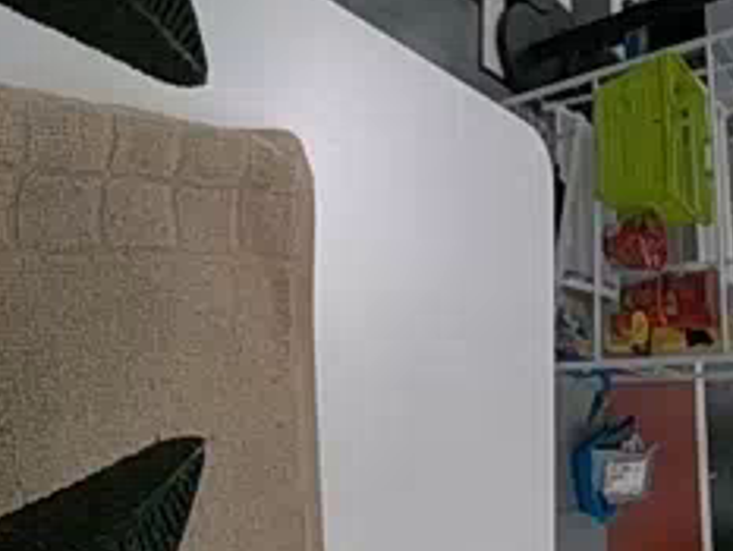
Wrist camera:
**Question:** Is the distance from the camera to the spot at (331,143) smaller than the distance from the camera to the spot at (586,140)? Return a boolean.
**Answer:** True

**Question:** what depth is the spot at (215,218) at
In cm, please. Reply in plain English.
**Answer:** The spot at (215,218) is at a depth of 31 cm.

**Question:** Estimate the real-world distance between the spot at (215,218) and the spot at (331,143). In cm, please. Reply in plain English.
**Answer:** From the spot at (215,218) to the spot at (331,143) it is 8 cm.

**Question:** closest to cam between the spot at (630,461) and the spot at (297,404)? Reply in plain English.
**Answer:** Comparing how far the spot at (630,461) and the spot at (297,404) are from the camera, the nearer is the spot at (297,404).

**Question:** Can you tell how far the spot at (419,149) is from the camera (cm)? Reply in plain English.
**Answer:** Relative to the camera, the spot at (419,149) sits at a depth of 41 cm.

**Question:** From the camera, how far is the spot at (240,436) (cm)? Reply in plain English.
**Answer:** The depth of the spot at (240,436) is 31 cm.

